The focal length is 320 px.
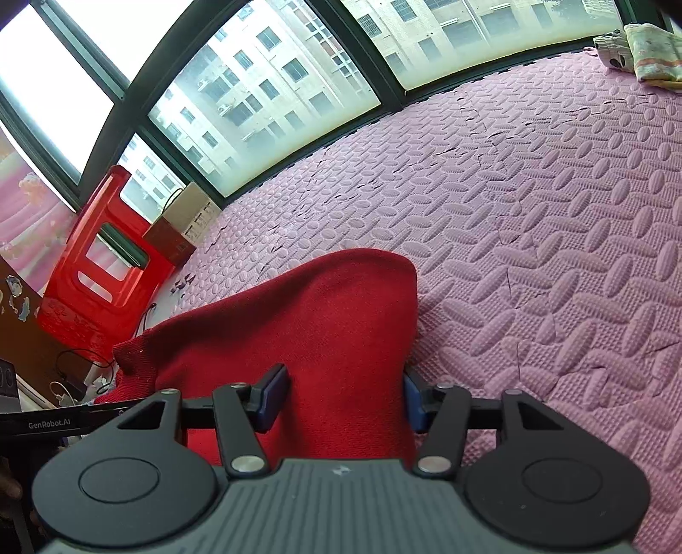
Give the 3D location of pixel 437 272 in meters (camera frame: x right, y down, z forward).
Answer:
(0.069, -0.016, 0.220)

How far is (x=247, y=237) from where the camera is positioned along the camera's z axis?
0.538 meters

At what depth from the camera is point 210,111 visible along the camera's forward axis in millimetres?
678

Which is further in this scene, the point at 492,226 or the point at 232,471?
the point at 492,226

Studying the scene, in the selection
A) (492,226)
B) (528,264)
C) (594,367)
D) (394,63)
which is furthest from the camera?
(394,63)

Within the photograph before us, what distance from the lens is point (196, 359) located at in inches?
7.31

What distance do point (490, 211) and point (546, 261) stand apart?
7.5cm

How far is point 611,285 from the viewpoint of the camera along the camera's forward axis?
0.415 feet

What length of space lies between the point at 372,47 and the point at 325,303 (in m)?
0.590

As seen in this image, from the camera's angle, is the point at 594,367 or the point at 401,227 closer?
the point at 594,367

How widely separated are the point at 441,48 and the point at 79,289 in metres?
0.982

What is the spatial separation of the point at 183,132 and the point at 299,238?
64.5cm

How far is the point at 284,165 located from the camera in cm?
75.5

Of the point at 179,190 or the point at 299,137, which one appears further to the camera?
the point at 179,190

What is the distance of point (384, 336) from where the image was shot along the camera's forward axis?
143mm

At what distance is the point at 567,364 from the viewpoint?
0.402ft

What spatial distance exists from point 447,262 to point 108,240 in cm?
144.4

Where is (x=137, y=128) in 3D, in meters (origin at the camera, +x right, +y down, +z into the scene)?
(-0.597, -0.486, 0.694)

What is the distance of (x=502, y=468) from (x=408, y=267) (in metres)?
0.134

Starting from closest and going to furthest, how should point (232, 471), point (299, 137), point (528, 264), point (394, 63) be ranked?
point (232, 471) → point (528, 264) → point (394, 63) → point (299, 137)

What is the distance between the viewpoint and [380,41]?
1.578 feet

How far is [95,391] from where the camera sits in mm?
606

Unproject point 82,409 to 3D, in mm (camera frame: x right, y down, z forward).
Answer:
(-160, 71, 138)
